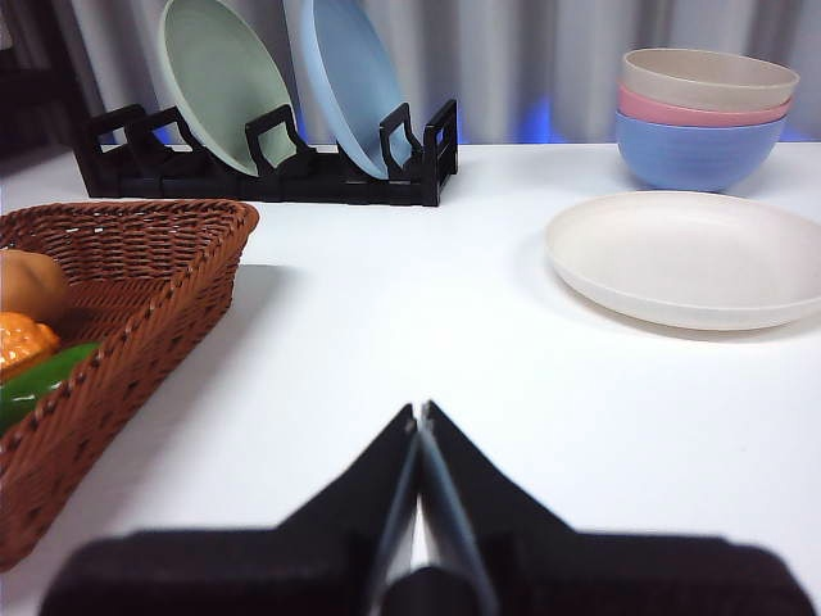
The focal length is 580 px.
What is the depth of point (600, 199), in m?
0.491
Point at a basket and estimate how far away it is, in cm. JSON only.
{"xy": [149, 266], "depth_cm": 43.0}
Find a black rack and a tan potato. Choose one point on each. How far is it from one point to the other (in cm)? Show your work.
Black rack: pixel (141, 167), depth ≈ 63.5 cm
Tan potato: pixel (32, 279), depth ≈ 33.4 cm
Offset across the image ≈ 15.9 cm
Depth offset = 63.5 - 33.4 = 30.1 cm
Distance = √(offset across the image² + depth offset²) = √(15.9² + 30.1²) = 34.0 cm
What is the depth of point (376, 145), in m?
0.598
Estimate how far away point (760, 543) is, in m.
0.231
